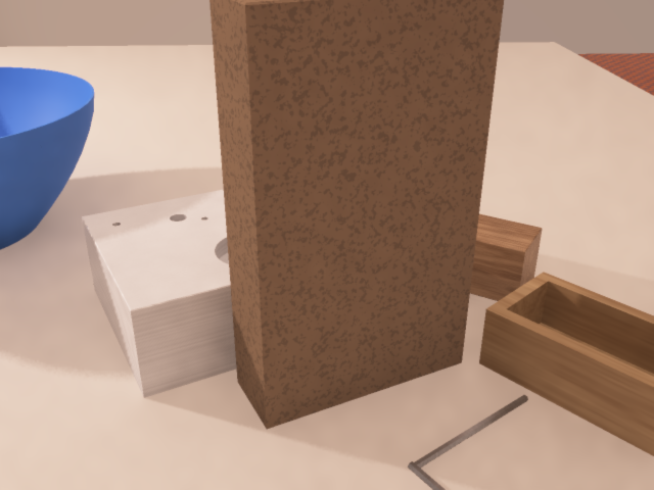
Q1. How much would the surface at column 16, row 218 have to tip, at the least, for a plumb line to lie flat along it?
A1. 36 degrees

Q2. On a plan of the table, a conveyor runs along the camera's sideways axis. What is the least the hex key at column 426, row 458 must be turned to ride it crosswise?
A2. 53 degrees

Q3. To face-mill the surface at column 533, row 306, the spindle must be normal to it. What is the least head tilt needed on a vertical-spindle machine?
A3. 90 degrees

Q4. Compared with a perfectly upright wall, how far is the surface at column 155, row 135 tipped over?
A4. 90 degrees

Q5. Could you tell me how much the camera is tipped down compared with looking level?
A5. 27 degrees

